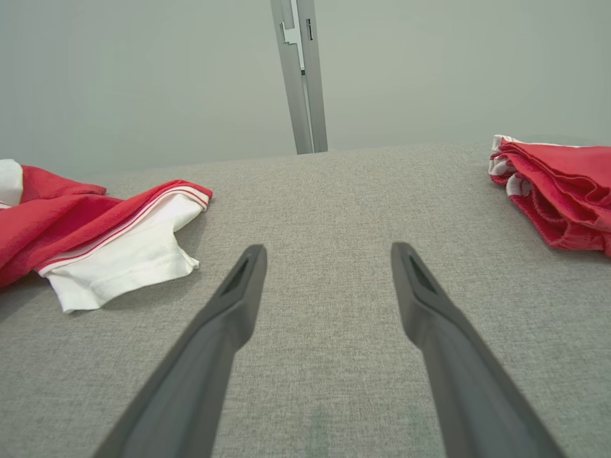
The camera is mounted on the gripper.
How far does the camera sit from the metal post near column 294, row 76? Roughly is fine.
Answer:
639 mm
For this image, determine the depth of the spot at pixel column 100, row 142. Roughly is fine.
Answer:
756 mm
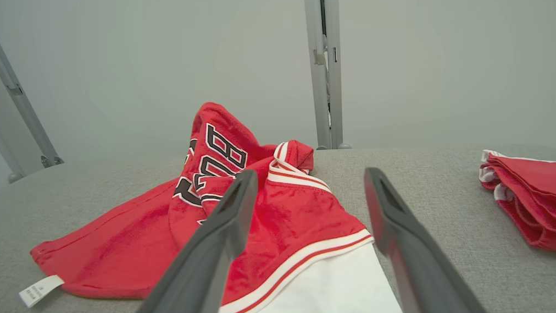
How far does the camera sit from the spot at pixel column 103, row 252? Roughly is fine.
Answer:
304 mm
For this image, determine the depth of the garment near column 289, row 217. Roughly is fine.
Answer:
266 mm
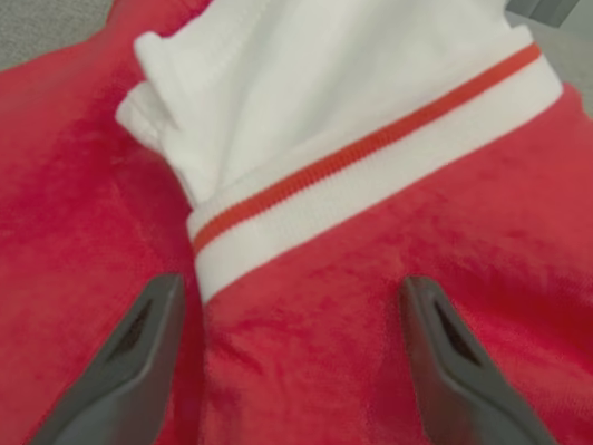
How far does the camera sit from the spot at pixel column 62, row 431? Roughly is fine.
Answer:
66 mm
For this image, determine the depth of the spot at pixel column 418, row 112. Roughly is fine.
Answer:
113 mm
